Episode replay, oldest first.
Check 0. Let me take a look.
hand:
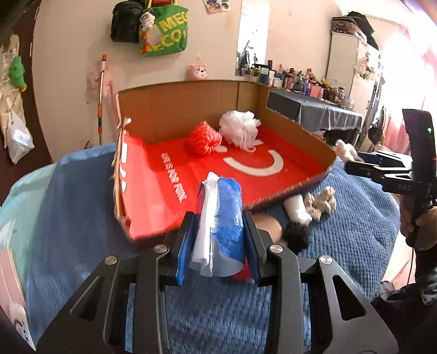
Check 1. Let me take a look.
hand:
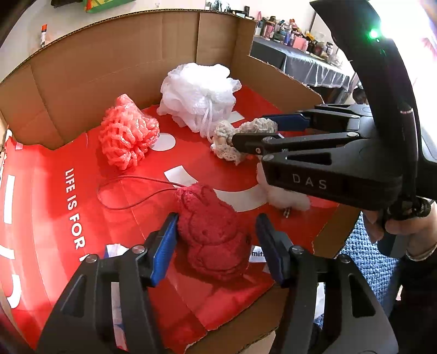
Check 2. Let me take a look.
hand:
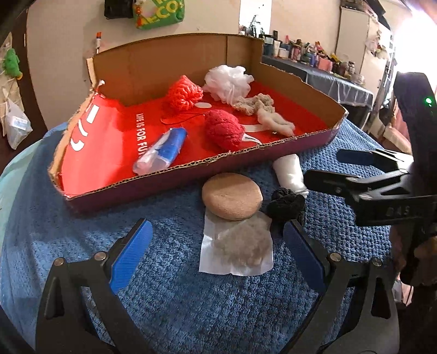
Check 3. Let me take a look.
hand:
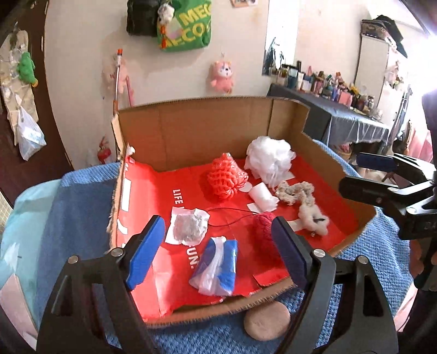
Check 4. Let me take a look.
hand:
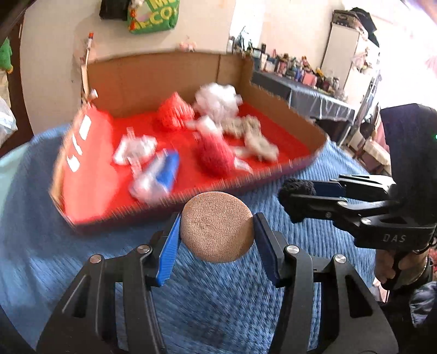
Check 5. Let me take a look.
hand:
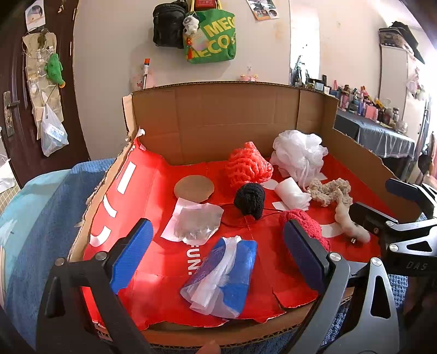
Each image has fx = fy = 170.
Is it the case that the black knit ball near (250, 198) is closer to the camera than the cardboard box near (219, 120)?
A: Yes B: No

A

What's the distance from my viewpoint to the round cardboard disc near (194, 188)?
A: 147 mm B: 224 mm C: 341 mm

B

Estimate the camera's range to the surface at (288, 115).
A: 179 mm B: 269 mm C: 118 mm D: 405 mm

B

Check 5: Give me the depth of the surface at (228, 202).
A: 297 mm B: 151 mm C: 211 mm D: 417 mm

C

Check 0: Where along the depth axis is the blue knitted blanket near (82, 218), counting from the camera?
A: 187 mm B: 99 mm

A

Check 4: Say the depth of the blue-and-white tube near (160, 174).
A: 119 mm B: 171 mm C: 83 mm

B

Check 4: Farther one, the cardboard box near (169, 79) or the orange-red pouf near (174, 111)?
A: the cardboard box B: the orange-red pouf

A

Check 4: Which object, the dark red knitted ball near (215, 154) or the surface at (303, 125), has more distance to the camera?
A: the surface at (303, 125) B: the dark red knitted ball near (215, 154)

A

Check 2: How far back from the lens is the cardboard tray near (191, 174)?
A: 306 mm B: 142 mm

B

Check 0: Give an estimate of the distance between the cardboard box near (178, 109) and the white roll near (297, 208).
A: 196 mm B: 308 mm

B

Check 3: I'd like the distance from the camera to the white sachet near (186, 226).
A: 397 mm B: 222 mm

B

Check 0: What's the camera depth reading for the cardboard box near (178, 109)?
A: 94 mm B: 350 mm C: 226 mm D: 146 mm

B

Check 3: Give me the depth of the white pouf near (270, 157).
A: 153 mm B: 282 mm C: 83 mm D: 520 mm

B

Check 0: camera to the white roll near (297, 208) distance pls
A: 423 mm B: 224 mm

B

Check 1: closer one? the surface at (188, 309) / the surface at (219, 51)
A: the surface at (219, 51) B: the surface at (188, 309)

B

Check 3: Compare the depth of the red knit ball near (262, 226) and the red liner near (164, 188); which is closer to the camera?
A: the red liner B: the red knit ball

B

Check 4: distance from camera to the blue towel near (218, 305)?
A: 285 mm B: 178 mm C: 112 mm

C

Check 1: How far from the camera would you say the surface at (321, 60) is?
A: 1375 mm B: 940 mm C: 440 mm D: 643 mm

B

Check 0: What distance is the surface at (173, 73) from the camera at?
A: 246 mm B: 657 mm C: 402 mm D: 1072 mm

D

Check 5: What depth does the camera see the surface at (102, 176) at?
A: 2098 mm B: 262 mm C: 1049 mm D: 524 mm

B

